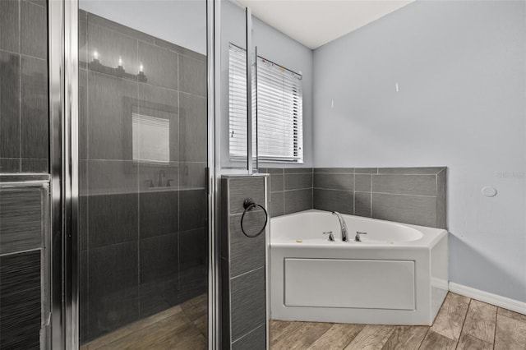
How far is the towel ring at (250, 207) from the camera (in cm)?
131.3
